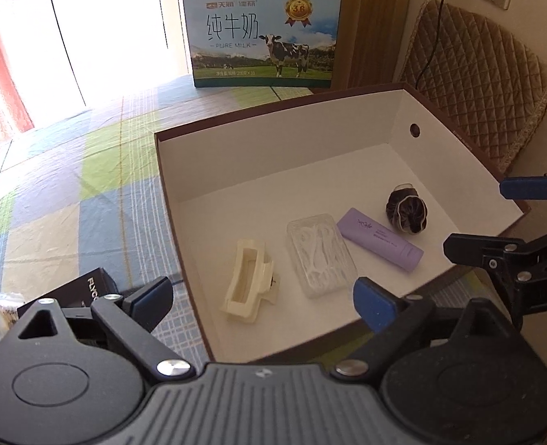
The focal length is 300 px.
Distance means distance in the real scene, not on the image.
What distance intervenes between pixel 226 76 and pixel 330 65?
193 millimetres

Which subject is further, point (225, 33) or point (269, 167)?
point (225, 33)

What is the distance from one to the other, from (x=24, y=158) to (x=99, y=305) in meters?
0.555

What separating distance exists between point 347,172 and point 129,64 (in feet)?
4.815

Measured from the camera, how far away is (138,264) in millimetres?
325

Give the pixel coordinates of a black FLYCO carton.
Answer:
(81, 294)

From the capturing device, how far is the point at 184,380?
0.193 ft

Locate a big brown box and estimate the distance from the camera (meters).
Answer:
(269,159), 0.376 meters

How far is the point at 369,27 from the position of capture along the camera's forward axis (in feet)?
2.186

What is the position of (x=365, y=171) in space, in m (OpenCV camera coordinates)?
(0.130, -0.070, 0.409)

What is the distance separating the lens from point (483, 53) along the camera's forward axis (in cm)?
49.2

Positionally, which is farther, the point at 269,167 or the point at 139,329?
the point at 269,167

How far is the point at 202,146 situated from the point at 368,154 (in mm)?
244

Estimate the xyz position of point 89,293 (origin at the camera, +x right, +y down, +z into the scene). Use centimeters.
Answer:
(-18.1, 7.3, 25.7)

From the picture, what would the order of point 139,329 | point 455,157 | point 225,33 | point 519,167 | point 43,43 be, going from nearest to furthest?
point 139,329
point 455,157
point 225,33
point 519,167
point 43,43

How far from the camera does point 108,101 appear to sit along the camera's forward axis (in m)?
0.519

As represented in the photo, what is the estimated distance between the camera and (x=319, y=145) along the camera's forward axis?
0.392m

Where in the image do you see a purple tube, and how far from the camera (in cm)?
[379, 239], 32.5 cm

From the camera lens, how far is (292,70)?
0.507 meters

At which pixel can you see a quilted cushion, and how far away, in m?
(481, 81), 0.528 m

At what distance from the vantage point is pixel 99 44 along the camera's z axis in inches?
45.23

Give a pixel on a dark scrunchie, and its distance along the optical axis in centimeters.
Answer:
[406,210], 32.4 centimeters
